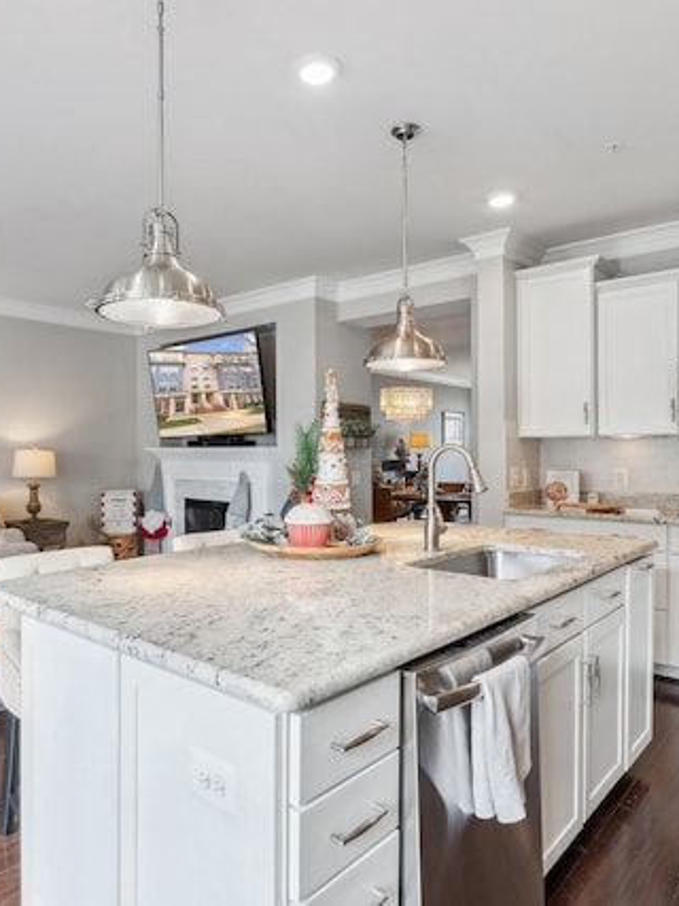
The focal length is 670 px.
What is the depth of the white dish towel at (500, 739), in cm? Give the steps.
Edge pixels: (503, 661), (503, 824)
Real size ≈ 33.6 cm
Apparent size = 824 − 661 = 163 px
Distance = focal length × real size / apparent size = 670 × 33.6 / 163 = 138.1 cm
